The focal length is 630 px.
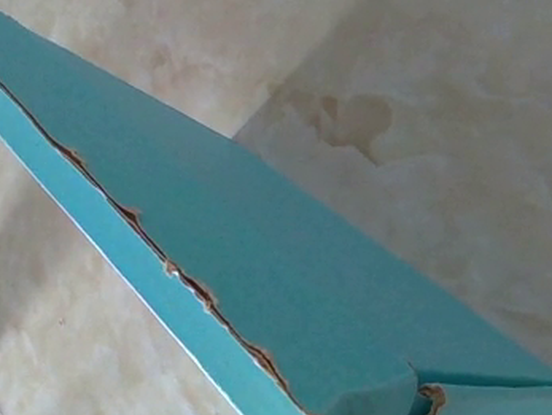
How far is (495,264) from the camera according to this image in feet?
0.734

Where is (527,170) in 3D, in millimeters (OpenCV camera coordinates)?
(91, -13, 220)

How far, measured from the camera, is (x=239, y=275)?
0.407 feet

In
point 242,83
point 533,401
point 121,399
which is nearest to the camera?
point 533,401

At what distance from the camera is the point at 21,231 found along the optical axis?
445mm

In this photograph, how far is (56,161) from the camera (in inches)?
5.99

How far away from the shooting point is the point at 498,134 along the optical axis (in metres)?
0.230

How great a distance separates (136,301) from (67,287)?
0.228 ft

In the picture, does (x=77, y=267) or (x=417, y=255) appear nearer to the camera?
(x=417, y=255)

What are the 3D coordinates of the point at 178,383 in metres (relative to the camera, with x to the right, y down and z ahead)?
(-0.049, 0.090, 0.324)

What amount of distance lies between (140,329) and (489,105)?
220mm

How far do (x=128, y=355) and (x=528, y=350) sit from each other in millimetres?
224

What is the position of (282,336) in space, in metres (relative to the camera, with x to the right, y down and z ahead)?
(0.001, 0.022, 0.109)

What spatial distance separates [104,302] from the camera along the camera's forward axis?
0.374m

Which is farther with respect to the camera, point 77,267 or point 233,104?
point 77,267

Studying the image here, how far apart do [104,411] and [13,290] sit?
0.129 m

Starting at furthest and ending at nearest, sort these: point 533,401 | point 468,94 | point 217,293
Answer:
point 468,94, point 533,401, point 217,293

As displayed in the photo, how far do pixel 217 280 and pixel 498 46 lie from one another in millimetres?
168

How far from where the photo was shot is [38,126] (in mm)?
159

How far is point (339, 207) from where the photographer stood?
274mm

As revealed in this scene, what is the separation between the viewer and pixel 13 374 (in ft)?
1.403

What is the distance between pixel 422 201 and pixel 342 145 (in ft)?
0.159

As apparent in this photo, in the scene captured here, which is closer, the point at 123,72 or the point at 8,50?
the point at 8,50
